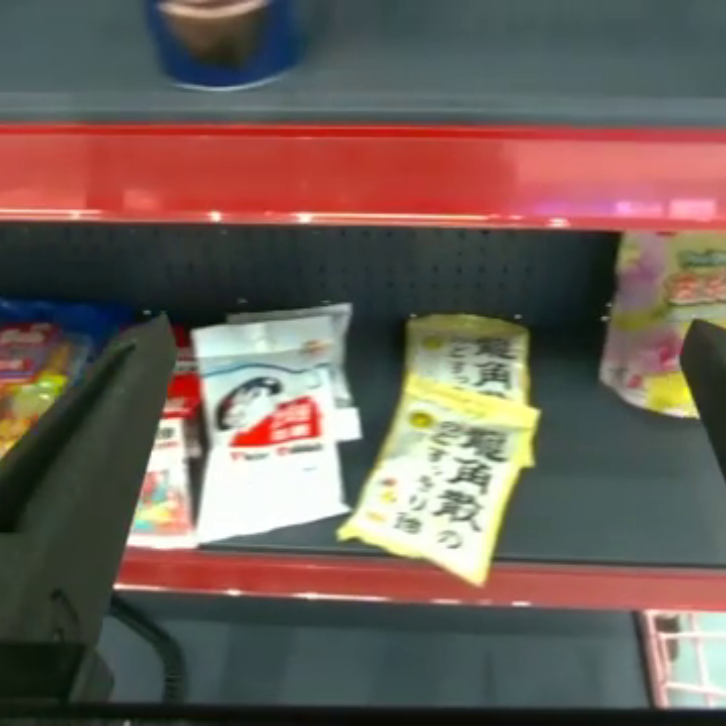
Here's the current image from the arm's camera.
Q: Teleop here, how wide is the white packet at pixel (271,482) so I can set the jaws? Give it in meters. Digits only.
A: 0.112
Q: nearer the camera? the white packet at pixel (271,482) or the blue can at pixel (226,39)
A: blue can
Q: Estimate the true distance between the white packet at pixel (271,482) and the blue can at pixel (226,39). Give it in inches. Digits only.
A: 16.4
